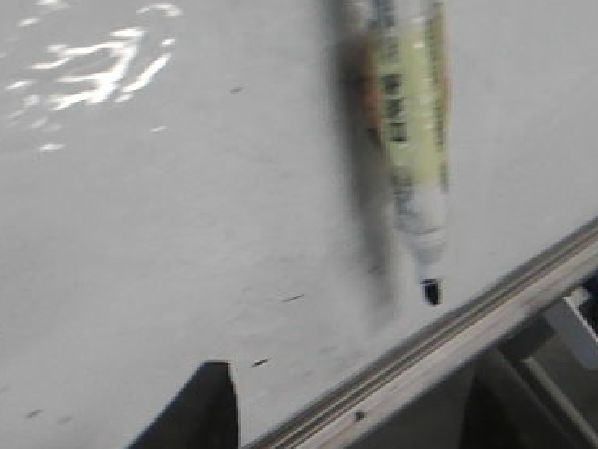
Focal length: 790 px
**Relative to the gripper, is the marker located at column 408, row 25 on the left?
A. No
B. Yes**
A

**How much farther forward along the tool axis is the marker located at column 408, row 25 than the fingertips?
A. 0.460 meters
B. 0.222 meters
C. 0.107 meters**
C

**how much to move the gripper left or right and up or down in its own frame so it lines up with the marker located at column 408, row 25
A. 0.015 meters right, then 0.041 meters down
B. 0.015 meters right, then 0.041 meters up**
B

